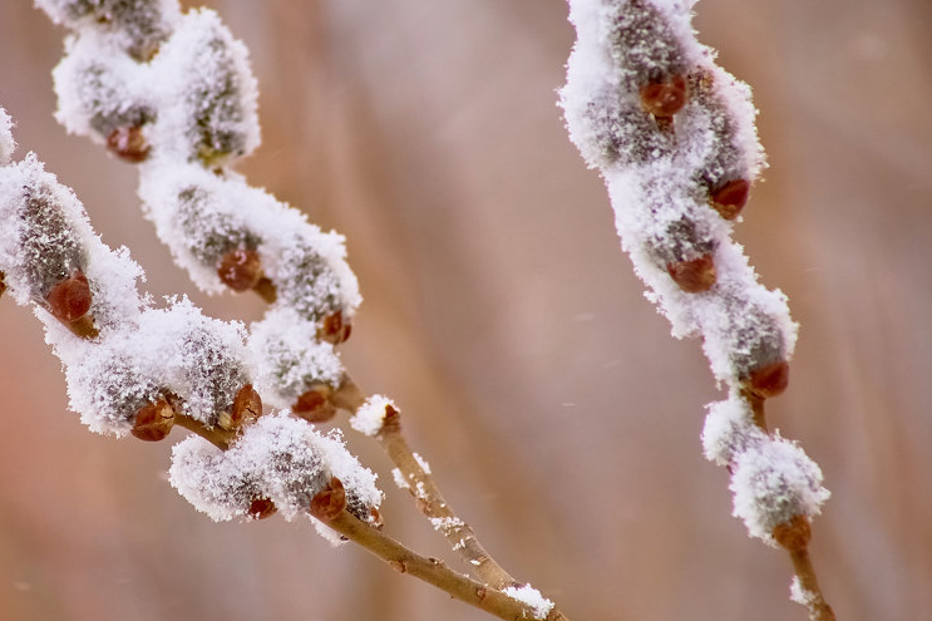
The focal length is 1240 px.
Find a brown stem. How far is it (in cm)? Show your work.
Pixel: (427, 489)
Edges: (343, 379), (502, 587)
Size in the image = sqrt((502 - 343)^2 + (587 - 379)^2) = 262 px
Physical size ≈ 2.3 cm
Distance from the camera = focal length * physical size / size in the image = 1240 * 2.3 / 262 = 10.9 cm
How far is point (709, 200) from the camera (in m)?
0.101
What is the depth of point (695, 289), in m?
0.104
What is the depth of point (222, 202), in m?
0.112
